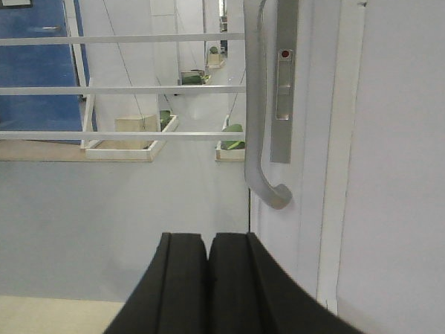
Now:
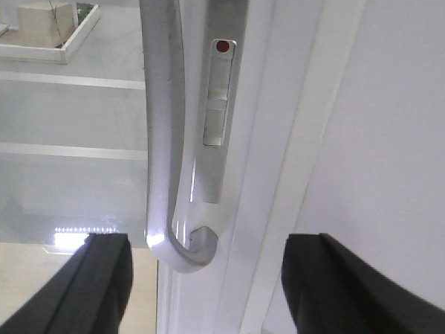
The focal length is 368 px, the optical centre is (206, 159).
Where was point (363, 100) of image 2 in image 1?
[376, 81]
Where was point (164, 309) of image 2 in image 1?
hidden
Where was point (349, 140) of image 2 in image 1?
[373, 110]
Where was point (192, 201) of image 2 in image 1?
[271, 161]
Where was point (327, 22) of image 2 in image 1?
[343, 36]
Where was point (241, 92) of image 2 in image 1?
[298, 82]
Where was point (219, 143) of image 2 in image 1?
[287, 117]
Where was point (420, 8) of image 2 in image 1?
[396, 22]
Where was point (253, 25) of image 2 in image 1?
[301, 42]
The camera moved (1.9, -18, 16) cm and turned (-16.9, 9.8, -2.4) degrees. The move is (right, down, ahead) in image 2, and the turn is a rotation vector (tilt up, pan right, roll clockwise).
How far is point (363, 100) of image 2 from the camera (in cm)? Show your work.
Same point in image 1: (376, 81)
Lens distortion: small
With the camera's turn undone = (376, 81) rotated by (16.9, -9.8, 2.4) degrees = (324, -28)
Parallax in y = -28 - 100 = -128 px
Pixels from centre = -28 - 159 = -187 px
Depth = (focal length * move down - pixels from centre * move ahead) / parallax = (368 * (-18) - (-187) * 16) / (-128) = (-6624 - (-2992)) / (-128) = -3632 / (-128) = 28.4 cm
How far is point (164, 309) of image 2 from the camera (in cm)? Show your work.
Same point in image 1: hidden, so can't triangulate
Depth by eye: about 43.0 cm
